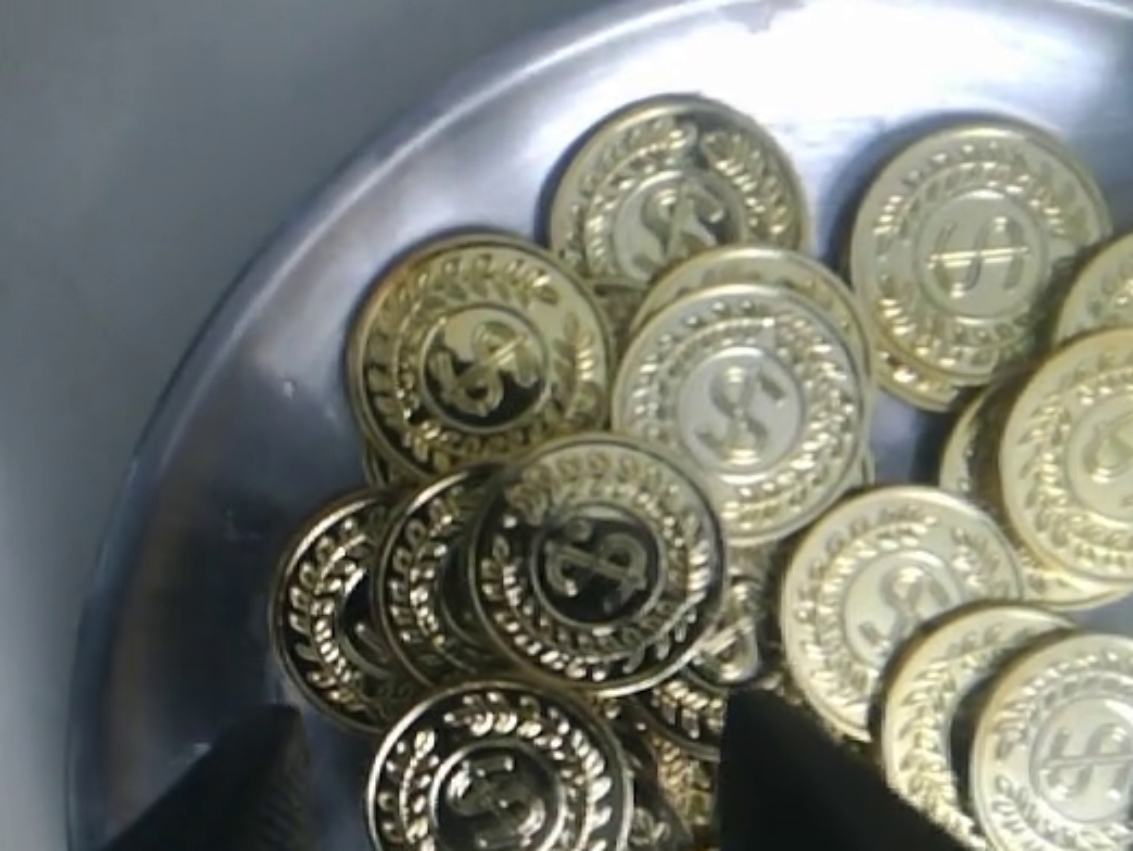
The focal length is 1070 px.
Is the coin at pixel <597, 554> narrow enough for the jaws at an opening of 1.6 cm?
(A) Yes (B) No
(B) No
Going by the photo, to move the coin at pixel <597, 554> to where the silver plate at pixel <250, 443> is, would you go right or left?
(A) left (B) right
(A) left
